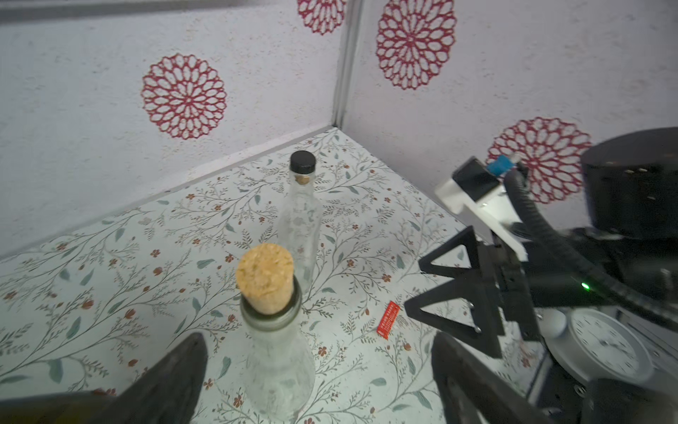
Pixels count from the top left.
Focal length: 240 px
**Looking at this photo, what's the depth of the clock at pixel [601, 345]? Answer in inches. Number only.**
15.3

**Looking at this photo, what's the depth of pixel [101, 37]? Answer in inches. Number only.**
14.7

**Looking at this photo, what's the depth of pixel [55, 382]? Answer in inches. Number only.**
12.8

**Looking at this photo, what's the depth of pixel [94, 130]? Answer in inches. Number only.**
17.0

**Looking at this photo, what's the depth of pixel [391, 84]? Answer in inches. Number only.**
25.4

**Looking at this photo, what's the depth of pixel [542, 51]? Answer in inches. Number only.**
16.2

